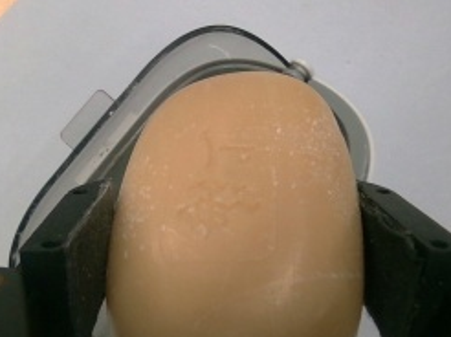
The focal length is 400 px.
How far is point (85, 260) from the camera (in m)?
0.080
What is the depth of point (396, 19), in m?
0.194
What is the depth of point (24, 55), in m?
0.200
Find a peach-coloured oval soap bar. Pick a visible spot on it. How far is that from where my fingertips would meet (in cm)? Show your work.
Where the fingertips would meet: at (219, 200), depth: about 10.8 cm
Peach-coloured oval soap bar: at (235, 264), depth: about 7.3 cm
Ahead = object depth - fingertip depth = 7.3 - 10.8 = -3.5 cm
Right of the fingertips: about 0.1 cm
Down from the fingertips: about 1.3 cm
Total distance = sqrt(ahead^2 + right^2 + down^2) = sqrt((-3.5)^2 + 0.1^2 + 1.3^2) = 3.7 cm
